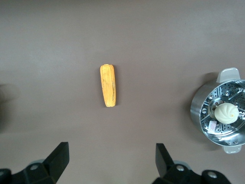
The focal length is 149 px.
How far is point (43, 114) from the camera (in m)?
0.590
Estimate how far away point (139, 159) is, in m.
0.627
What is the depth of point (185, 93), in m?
0.571
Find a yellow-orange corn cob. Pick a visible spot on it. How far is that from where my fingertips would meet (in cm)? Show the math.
Where the fingertips would meet: pixel (113, 146), depth ≈ 16.4 cm
Yellow-orange corn cob: pixel (108, 85), depth ≈ 52.6 cm
Ahead = object depth - fingertip depth = 52.6 - 16.4 = 36.2 cm
Right of the fingertips ≈ -4.1 cm
Down from the fingertips ≈ -8.6 cm
Distance = √(ahead² + right² + down²) = √(36.2² + (-4.1)² + (-8.6)²) = 37.4 cm
